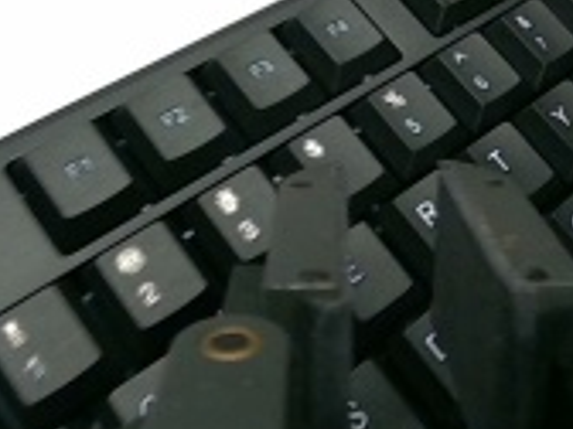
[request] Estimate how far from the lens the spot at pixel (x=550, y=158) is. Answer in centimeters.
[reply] Depth: 14.4 centimetres.
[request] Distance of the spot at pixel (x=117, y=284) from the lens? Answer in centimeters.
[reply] Close to 11.7 centimetres.
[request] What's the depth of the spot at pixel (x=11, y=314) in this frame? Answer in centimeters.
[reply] 11.3 centimetres, roughly.
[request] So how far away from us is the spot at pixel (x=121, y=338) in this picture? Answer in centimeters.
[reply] Estimated at 11.9 centimetres.
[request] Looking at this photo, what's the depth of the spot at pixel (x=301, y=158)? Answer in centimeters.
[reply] The spot at pixel (x=301, y=158) sits about 13.1 centimetres away.
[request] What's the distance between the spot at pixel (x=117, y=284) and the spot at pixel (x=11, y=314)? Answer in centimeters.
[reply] The distance is about 1.6 centimetres.
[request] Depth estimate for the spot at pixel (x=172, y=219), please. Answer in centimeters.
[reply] The depth is 12.7 centimetres.
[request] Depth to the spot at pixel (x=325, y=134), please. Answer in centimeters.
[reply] 13.3 centimetres, roughly.
